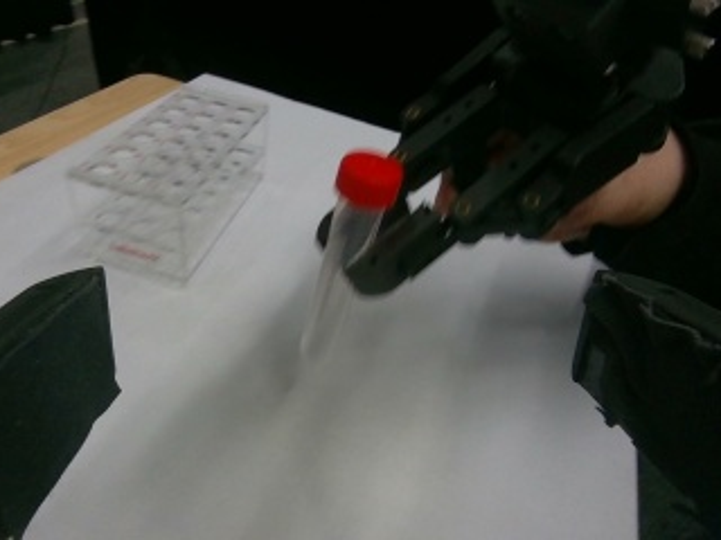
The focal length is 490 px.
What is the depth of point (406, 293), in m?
0.358
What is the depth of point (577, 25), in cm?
15.6
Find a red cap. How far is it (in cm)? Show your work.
Position in the image: (372, 172)
Endpoints: (338, 170), (399, 187)
Size in the image = √((399 − 338)² + (187 − 170)²) = 63 px
Physical size ≈ 2.0 cm
Distance from the camera = focal length × physical size ÷ size in the image = 490 × 2.0 ÷ 63 = 15.6 cm
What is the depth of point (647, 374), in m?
0.074
